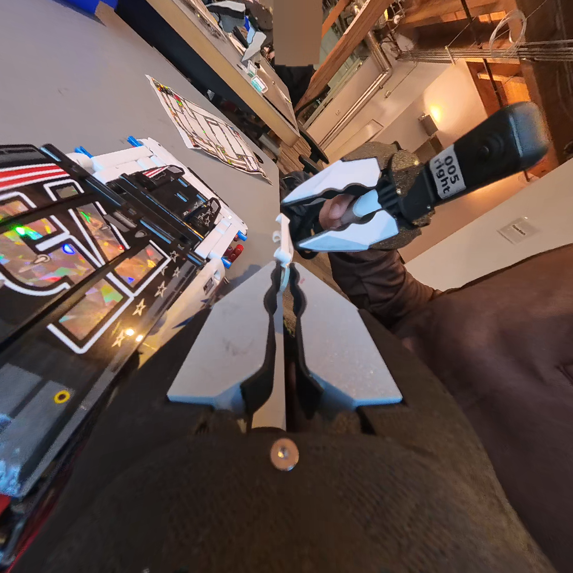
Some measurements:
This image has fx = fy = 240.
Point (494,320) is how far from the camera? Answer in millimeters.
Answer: It's roughly 221 mm from the lens.
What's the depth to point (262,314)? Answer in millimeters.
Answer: Looks like 92 mm.
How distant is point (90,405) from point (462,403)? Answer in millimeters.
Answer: The distance is about 234 mm.
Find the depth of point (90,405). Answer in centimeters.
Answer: I'd estimate 6 cm.
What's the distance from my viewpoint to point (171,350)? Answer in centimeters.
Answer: 8 cm or so.
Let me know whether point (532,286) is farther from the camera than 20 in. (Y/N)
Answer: N
